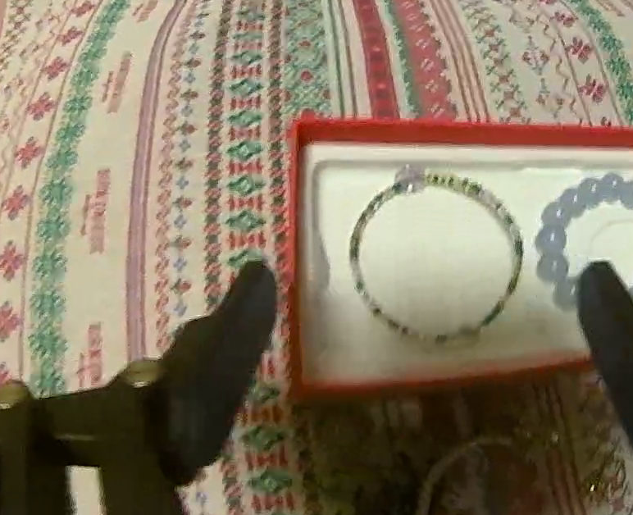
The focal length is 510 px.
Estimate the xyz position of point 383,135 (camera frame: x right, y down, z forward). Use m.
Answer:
(0.024, -0.044, 0.177)

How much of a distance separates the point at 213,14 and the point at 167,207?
118 millimetres

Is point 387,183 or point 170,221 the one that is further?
point 170,221

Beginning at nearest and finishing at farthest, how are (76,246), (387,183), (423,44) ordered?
(387,183), (76,246), (423,44)

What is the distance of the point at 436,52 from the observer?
0.249m

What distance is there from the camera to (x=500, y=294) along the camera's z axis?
0.550 ft

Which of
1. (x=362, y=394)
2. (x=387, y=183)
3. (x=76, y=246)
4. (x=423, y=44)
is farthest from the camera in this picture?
(x=423, y=44)

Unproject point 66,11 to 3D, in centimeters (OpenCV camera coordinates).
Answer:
(-17.3, -14.6, 27.4)

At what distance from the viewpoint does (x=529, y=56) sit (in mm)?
251

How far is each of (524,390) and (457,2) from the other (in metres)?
0.230

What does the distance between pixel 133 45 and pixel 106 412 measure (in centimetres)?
22.4

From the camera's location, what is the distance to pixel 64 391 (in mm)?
189

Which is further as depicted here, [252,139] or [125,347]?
[252,139]

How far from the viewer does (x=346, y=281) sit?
17.2 cm

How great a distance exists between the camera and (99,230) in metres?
0.210

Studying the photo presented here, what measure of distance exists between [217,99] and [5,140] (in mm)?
124

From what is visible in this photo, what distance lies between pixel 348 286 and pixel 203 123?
11.2 cm

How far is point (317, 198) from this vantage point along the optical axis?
0.181 m

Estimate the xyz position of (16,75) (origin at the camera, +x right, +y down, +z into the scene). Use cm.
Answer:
(-18.5, -9.3, 25.0)

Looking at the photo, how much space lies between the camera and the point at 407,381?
14.0cm

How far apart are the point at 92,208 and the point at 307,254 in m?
0.110

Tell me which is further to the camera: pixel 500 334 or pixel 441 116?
pixel 441 116

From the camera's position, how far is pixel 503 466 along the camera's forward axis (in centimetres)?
18.3
